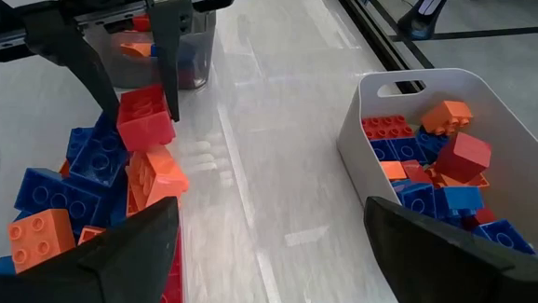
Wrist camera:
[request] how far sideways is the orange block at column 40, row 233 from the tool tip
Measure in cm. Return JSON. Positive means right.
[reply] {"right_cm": -14.3}
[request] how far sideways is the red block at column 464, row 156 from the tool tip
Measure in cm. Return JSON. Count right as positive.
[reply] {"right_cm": 19.1}
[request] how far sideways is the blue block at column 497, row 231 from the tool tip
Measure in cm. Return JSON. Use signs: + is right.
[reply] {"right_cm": 20.3}
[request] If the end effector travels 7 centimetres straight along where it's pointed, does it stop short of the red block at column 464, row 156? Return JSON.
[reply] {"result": true}
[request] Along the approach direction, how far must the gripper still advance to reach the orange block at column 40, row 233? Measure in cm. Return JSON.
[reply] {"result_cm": 7.3}
